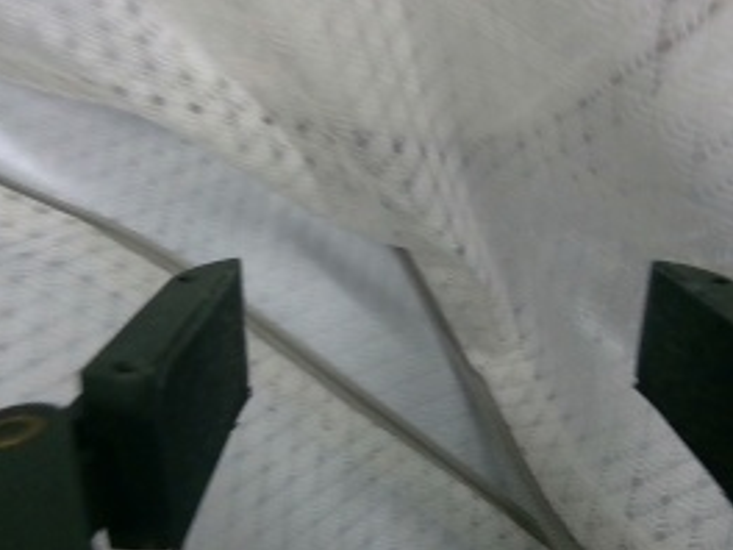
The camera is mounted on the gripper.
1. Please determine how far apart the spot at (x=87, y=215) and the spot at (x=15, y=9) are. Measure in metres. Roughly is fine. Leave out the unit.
0.05
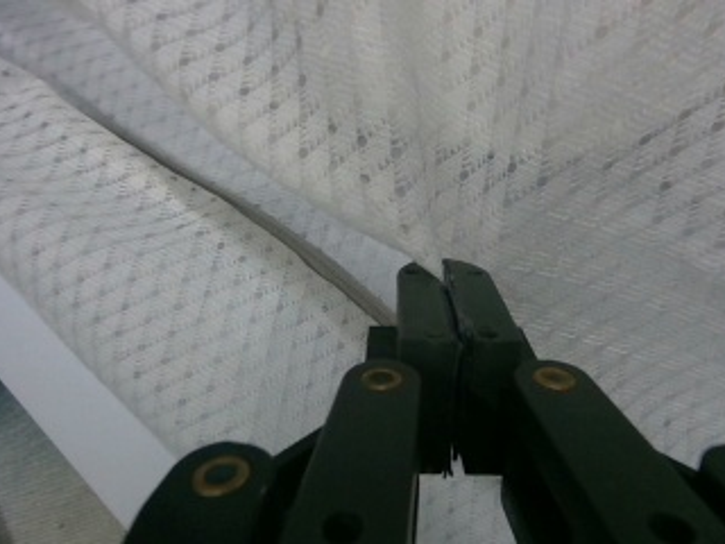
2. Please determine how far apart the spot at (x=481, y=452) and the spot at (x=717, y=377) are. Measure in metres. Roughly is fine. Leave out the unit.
0.09
